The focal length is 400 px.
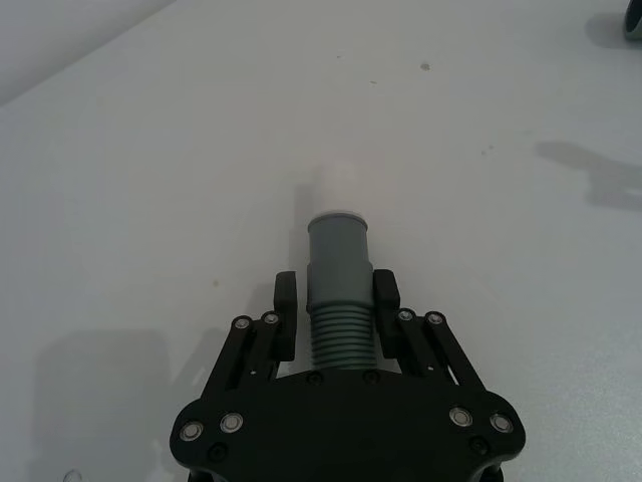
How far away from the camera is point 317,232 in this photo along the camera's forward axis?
164 mm

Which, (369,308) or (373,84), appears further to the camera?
(373,84)

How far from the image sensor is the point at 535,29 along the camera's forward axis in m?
0.233

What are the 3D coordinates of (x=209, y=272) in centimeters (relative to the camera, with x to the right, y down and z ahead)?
(-5.3, 1.4, 18.9)

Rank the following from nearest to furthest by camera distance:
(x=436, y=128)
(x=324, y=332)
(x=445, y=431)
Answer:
(x=445, y=431) < (x=324, y=332) < (x=436, y=128)

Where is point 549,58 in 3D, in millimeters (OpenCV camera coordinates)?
(130, -105, 222)

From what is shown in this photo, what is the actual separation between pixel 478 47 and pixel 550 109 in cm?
5.6

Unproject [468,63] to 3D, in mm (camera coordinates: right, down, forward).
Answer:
(85, -102, 223)

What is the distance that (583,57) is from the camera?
22.2 cm

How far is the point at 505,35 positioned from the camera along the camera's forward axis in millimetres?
232

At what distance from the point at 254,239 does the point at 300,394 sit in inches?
4.04

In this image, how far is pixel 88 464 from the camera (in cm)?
15.6

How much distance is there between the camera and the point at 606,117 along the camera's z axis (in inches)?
8.02

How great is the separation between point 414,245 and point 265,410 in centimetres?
10.5

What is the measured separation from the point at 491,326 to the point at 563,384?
1.28 inches

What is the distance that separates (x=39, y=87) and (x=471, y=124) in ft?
0.929

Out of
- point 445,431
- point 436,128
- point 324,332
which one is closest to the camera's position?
point 445,431

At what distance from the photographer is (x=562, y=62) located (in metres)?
0.221

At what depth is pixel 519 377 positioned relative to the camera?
0.151 meters

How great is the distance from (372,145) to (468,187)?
0.173 ft

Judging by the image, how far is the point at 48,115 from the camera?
254 millimetres

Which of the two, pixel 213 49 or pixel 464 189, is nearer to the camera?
pixel 464 189

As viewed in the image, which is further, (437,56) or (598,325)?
(437,56)
